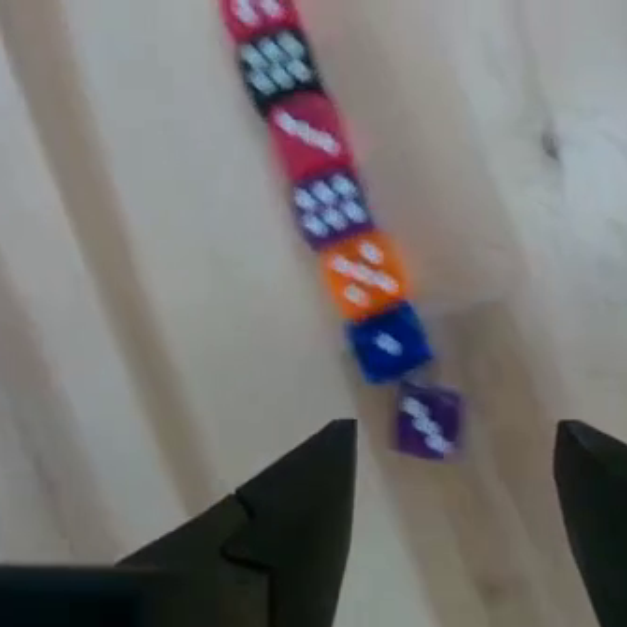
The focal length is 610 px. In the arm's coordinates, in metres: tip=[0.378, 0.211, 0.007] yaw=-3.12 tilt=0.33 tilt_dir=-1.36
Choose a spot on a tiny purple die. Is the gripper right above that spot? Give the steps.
Tiny purple die: pixel (429, 403)
Going straight down, the gripper lands at: (459, 430)
Offset right in the picture ≈ -0.006 m
Offset up in the picture ≈ 0.005 m
Picture right, in the arm's axes = (cos(yaw), sin(yaw)) = (cos(-3.12), sin(-3.12)) = (-1.000, -0.022)
Picture up, in the arm's axes = (-sin(yaw), cos(yaw)) = (0.022, -1.000)
Move = offset right × picture right + offset up × picture up = -0.006 × (-1.000, -0.022) + 0.005 × (0.022, -1.000) = (0.006, -0.005) m
Target = tip + move = (0.378, 0.211) + (0.006, -0.005) = (0.384, 0.206) m
Length of the move = √(0.006² + (-0.005)²) = 0.008 m
Lined up (within 0.02 m)? 0.008 < 0.02, so yes
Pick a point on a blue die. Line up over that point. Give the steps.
Blue die: pixel (388, 339)
Going straight down, the gripper lands at: (459, 430)
Offset right in the picture ≈ -0.014 m
Offset up in the picture ≈ 0.017 m
Picture right, in the arm's axes = (cos(yaw), sin(yaw)) = (cos(-3.12), sin(-3.12)) = (-1.000, -0.022)
Picture up, in the arm's axes = (-sin(yaw), cos(yaw)) = (0.022, -1.000)
Move = offset right × picture right + offset up × picture up = -0.014 × (-1.000, -0.022) + 0.017 × (0.022, -1.000) = (0.014, -0.017) m
Target = tip + move = (0.378, 0.211) + (0.014, -0.017) = (0.392, 0.194) m
Length of the move = √(0.014² + (-0.017)²) = 0.022 m
Lined up before the move (within 0.02 m)? 0.022 ≥ 0.02, so no
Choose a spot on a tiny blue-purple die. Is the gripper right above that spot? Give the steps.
Tiny blue-purple die: pixel (330, 204)
Going straight down, the gripper lands at: (459, 430)
Offset right in the picture ≈ -0.024 m
Offset up in the picture ≈ 0.043 m
Picture right, in the arm's axes = (cos(yaw), sin(yaw)) = (cos(-3.12), sin(-3.12)) = (-1.000, -0.022)
Picture up, in the arm's axes = (-sin(yaw), cos(yaw)) = (0.022, -1.000)
Move = offset right × picture right + offset up × picture up = -0.024 × (-1.000, -0.022) + 0.043 × (0.022, -1.000) = (0.025, -0.042) m
Target = tip + move = (0.378, 0.211) + (0.025, -0.042) = (0.403, 0.169) m
Length of the move = √(0.025² + (-0.042)²) = 0.049 m
Lined up (within 0.02 m)? 0.049 ≥ 0.02, so no
